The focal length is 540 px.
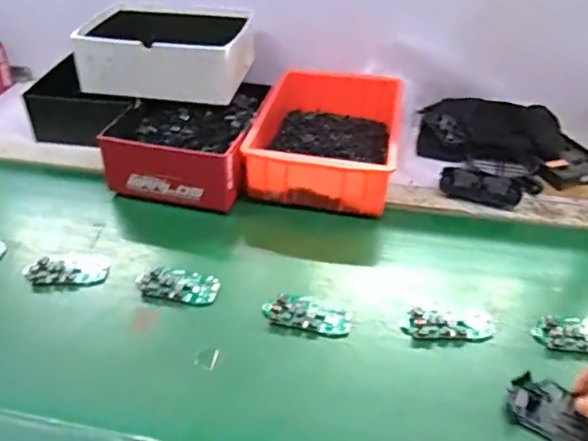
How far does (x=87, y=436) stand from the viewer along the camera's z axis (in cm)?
49.3

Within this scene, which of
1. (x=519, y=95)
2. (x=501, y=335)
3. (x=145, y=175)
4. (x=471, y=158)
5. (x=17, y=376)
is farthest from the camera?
(x=519, y=95)

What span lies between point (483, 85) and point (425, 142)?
0.172 m

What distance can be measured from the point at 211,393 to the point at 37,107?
579mm

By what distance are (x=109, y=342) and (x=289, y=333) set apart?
199mm

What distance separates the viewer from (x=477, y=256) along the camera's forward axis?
72.5 centimetres

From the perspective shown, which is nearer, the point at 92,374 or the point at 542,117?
the point at 92,374

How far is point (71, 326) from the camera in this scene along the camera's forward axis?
1.977 ft

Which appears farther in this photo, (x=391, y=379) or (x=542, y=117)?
(x=542, y=117)

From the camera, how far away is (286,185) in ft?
2.435

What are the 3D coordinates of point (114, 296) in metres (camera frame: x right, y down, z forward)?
(-0.215, 0.091, 0.638)

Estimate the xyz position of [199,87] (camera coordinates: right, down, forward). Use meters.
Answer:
(-0.141, -0.199, 0.801)

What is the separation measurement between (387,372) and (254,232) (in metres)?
0.293

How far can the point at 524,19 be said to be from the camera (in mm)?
889

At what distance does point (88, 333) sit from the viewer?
0.594m

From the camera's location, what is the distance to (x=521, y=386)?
54.7 centimetres

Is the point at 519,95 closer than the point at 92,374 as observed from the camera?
No

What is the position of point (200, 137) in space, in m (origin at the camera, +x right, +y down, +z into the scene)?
(-0.142, -0.126, 0.813)

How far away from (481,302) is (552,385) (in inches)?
4.98

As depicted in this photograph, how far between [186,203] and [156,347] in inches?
9.34

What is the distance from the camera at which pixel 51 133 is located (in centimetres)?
89.1

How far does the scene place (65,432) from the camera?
1.617ft

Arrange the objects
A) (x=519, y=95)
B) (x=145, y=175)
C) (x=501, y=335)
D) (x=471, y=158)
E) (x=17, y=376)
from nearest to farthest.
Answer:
(x=17, y=376) < (x=501, y=335) < (x=145, y=175) < (x=471, y=158) < (x=519, y=95)
